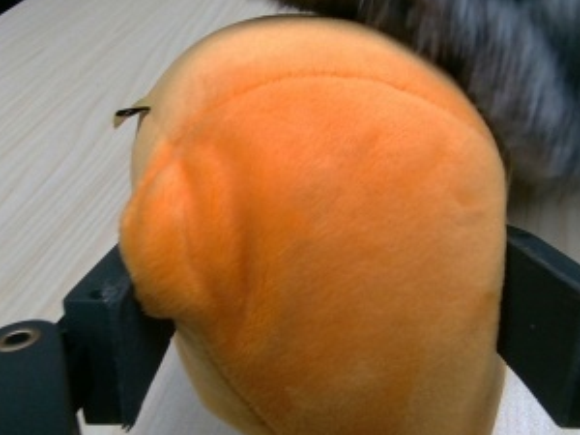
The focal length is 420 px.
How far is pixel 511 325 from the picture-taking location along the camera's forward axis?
0.272 feet

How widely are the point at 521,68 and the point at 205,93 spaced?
0.07m

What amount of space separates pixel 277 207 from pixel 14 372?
4.3cm

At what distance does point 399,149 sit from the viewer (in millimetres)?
67

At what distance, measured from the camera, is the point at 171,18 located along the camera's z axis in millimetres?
383

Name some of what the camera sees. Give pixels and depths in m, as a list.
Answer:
- orange plush (314, 238): 0.066 m

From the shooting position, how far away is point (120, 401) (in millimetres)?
70

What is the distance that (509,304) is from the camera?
0.274ft

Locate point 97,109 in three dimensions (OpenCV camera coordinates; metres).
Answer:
(-0.140, -0.079, 0.303)

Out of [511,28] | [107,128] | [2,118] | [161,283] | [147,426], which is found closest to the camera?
[161,283]

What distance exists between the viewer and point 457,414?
7.5 cm

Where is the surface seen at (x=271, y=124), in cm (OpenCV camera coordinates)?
(-0.3, -1.5, 6.6)

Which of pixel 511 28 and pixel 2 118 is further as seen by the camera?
pixel 2 118

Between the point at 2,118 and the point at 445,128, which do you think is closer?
the point at 445,128

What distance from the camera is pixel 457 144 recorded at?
7.0 centimetres

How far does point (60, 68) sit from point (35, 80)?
0.02m

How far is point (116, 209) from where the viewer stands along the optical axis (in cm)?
23.4

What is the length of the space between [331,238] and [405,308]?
0.057 feet
